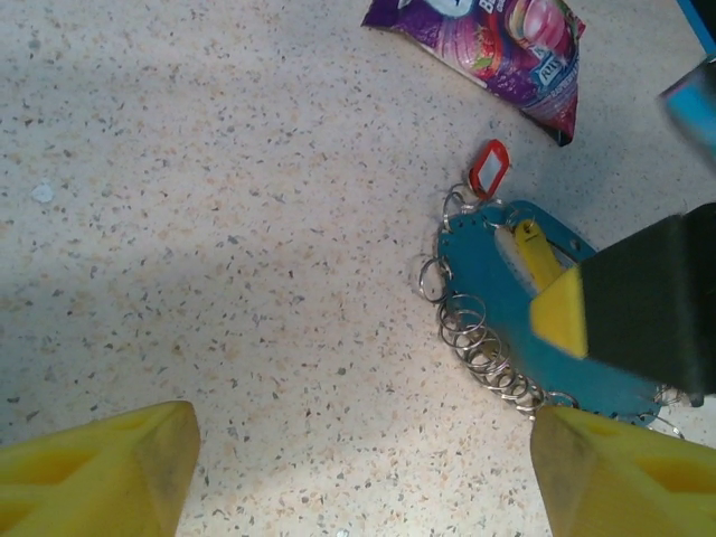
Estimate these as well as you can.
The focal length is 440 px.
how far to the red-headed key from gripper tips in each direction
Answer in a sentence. Shift 7.7 cm to the right, 0.5 cm up and 20.3 cm forward.
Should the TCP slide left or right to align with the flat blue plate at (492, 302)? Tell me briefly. Easy: right.
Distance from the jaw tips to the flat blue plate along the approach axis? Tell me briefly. 13.4 cm forward.
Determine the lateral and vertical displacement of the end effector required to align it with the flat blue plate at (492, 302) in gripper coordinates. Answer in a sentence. The gripper should go 6.9 cm to the right and 5.0 cm down.
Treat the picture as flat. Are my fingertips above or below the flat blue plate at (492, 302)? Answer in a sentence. The fingertips appear below the flat blue plate at (492, 302) in the picture.
